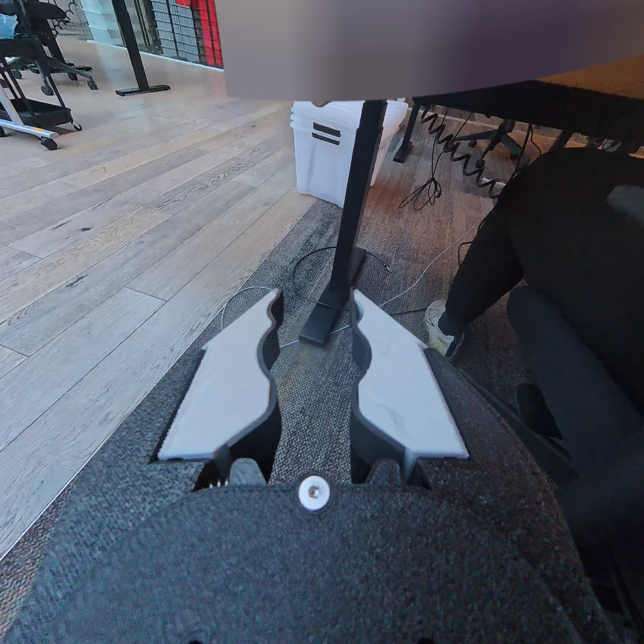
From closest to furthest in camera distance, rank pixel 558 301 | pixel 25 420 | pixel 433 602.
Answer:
pixel 433 602 < pixel 558 301 < pixel 25 420

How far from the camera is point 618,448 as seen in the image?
0.243 meters

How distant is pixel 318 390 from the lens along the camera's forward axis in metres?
0.736

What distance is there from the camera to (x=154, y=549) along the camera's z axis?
45mm

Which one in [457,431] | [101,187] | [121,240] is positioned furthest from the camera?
[101,187]

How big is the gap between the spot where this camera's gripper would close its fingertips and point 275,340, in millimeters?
57

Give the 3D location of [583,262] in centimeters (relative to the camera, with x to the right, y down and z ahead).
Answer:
(32.2, -7.3, 33.3)

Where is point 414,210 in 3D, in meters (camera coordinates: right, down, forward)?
(0.523, -0.632, 1.536)

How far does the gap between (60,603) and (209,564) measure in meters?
0.023

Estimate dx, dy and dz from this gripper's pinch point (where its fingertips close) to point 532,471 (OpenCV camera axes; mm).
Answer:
(46, 47, -93)

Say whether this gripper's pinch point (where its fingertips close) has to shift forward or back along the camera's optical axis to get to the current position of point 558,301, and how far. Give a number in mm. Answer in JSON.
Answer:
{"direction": "forward", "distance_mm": 217}

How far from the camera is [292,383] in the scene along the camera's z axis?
0.740m

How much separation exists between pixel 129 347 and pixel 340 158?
1.144 m

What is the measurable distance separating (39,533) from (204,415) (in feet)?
2.370

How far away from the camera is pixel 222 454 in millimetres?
63

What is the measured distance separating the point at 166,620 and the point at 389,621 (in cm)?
3.1

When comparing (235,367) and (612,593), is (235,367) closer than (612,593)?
Yes

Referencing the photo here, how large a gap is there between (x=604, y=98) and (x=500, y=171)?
90.05 inches

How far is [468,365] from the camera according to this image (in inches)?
33.55

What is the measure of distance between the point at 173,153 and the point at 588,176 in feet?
6.606

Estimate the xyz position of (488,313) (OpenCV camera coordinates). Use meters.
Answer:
(0.632, -0.034, 1.027)

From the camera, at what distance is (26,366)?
2.231 ft

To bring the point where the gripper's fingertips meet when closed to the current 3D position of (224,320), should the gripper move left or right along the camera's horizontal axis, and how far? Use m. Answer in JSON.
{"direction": "left", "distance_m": 0.307}

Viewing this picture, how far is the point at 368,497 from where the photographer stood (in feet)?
0.169

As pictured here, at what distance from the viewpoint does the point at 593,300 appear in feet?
1.033

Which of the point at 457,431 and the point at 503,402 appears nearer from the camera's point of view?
the point at 457,431

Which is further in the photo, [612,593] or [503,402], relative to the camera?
[503,402]
